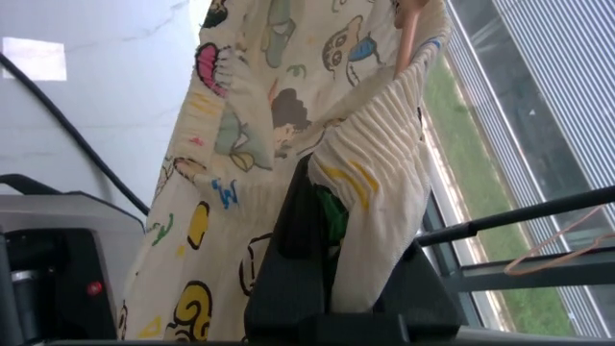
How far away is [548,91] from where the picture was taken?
0.944 meters

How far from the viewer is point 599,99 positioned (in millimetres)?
866

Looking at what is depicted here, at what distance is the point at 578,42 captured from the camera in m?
0.874

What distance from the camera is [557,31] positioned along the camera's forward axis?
905 millimetres

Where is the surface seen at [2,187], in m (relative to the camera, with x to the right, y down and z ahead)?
(-0.641, 0.032, 0.639)

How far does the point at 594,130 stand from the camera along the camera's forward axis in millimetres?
879

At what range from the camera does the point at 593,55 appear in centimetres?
85.5

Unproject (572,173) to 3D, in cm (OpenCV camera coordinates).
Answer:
(80.5, 0.2, 93.1)

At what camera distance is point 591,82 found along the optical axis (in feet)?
2.862

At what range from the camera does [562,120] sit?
929 millimetres

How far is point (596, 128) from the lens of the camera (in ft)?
2.872
